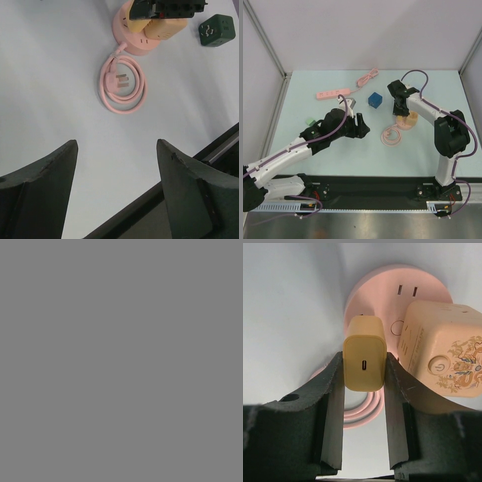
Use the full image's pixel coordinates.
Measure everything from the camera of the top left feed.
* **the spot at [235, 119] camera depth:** 53 centimeters
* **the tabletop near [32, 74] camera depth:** 31 centimeters
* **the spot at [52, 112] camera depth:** 32 centimeters
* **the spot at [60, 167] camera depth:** 11 centimeters
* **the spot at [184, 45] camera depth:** 47 centimeters
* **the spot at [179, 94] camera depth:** 44 centimeters
